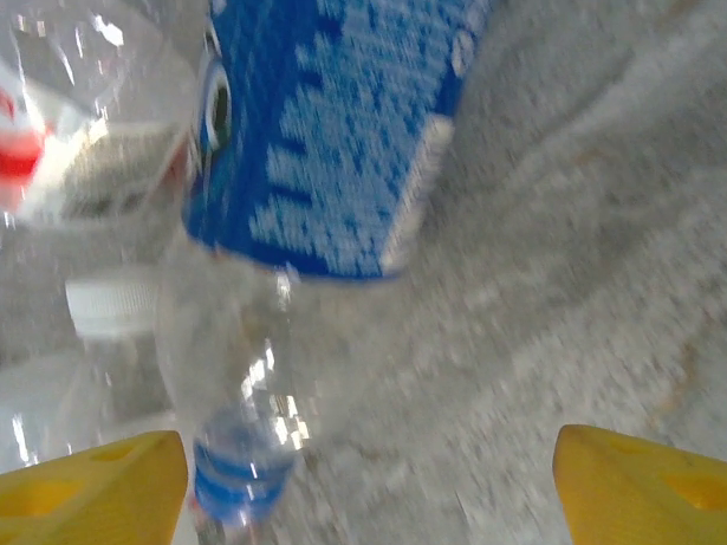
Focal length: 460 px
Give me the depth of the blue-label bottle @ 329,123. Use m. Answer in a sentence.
The image puts the blue-label bottle @ 329,123 at a depth of 0.080 m.
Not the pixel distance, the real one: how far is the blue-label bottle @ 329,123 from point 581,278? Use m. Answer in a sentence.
The real-world distance between the blue-label bottle @ 329,123 and point 581,278 is approximately 0.075 m.
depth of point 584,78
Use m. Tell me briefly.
The depth at point 584,78 is 0.106 m.
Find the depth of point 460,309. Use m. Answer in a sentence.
In this image, the depth of point 460,309 is roughly 0.133 m.
